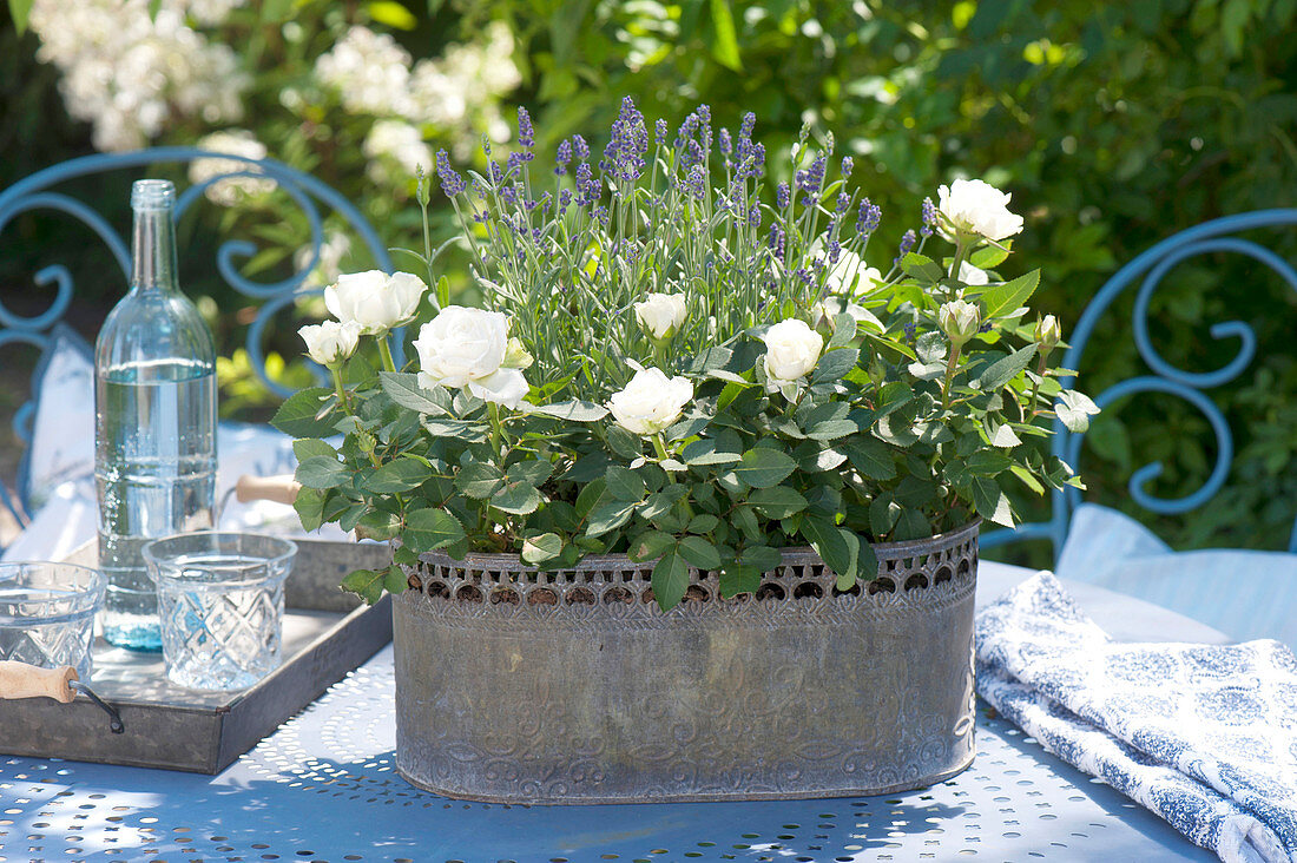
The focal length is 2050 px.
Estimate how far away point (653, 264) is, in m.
1.284
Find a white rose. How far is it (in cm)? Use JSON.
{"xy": [375, 300], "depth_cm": 124.8}
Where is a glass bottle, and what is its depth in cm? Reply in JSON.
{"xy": [150, 422], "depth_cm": 146.4}
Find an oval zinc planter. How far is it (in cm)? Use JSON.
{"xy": [684, 678], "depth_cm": 125.7}
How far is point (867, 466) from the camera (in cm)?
123.5
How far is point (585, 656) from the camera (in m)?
1.251
